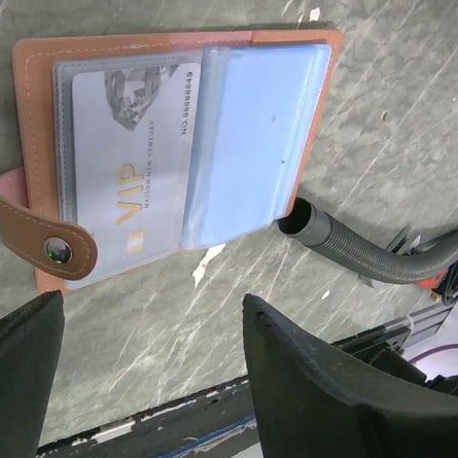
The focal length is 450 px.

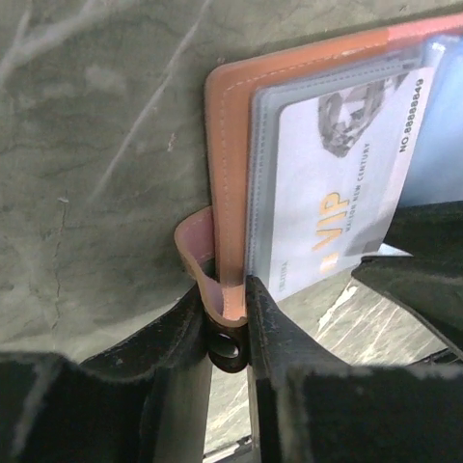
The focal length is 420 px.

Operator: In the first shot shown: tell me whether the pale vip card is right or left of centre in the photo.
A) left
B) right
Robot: A) left
